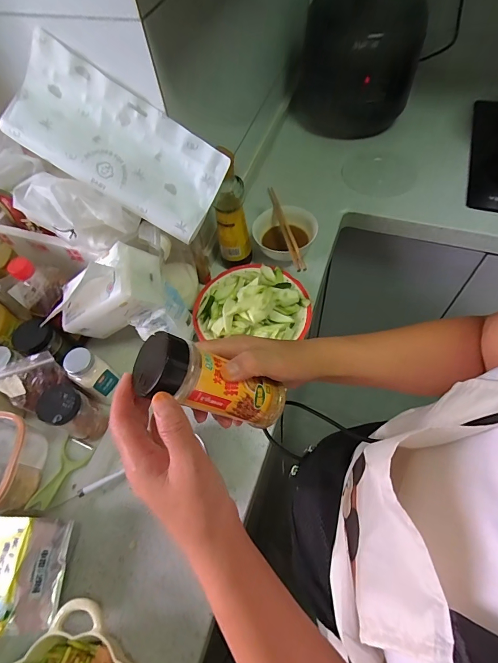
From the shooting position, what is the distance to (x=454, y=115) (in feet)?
3.242

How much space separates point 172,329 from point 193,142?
0.909ft

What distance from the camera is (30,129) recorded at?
501mm

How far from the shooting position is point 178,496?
0.232 m

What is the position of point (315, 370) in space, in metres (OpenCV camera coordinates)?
(0.063, 0.038, 0.340)

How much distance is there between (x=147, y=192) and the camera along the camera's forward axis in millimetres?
527

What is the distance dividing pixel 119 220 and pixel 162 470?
422 millimetres

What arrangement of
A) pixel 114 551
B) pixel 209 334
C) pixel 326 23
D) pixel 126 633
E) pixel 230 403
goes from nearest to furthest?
pixel 230 403
pixel 126 633
pixel 114 551
pixel 209 334
pixel 326 23

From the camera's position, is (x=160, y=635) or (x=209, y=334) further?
(x=209, y=334)

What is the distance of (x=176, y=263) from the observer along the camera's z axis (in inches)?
27.07

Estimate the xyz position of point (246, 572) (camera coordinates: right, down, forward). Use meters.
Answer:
(-0.002, 0.160, 0.237)

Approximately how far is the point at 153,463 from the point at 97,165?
0.451 metres

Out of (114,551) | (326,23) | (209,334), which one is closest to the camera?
(114,551)

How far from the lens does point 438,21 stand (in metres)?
0.894

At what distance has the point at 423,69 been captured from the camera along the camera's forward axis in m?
1.021

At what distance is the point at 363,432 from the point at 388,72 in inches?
43.03

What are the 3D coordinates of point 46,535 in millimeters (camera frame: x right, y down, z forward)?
(-250, 253, 443)

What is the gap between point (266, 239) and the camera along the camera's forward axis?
75.7cm

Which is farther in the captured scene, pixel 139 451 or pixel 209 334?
pixel 209 334

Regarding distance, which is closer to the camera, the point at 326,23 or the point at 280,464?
the point at 280,464

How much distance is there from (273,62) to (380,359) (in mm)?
945

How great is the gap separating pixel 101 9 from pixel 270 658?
64.2 cm

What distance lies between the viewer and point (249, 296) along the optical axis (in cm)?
60.9
